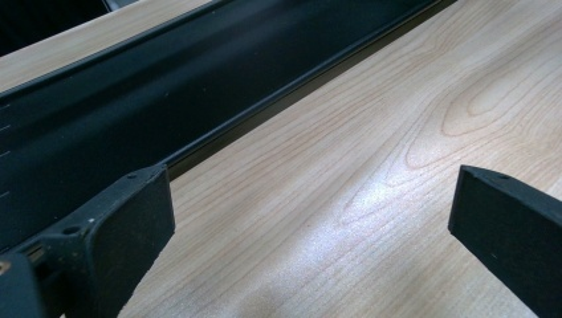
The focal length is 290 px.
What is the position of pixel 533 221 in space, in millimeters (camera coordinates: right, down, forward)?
(54, 13, 61)

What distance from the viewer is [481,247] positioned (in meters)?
0.076

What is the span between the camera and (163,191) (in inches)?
3.55

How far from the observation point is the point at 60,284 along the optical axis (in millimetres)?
61

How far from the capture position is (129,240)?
0.075 meters

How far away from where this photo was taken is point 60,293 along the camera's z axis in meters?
0.061

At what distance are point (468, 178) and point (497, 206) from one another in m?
0.011

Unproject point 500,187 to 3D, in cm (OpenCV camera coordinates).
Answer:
(5.3, 0.7, 6.9)

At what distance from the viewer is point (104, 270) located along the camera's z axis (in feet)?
0.218

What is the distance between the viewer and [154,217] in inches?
3.36

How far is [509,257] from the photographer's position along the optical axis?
0.067 m

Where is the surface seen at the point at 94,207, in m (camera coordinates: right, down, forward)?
(-0.046, 0.012, 0.070)

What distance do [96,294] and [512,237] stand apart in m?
0.096

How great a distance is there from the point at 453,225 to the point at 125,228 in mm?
94

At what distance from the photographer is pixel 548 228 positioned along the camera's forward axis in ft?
0.200
